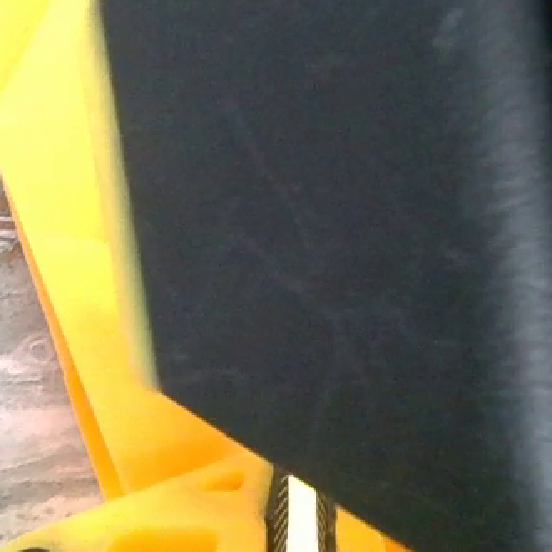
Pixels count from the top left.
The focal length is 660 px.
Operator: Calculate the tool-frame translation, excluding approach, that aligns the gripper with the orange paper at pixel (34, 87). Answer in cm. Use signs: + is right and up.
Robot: (-3.7, 5.1)
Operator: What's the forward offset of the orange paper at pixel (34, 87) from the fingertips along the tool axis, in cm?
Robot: 2.2
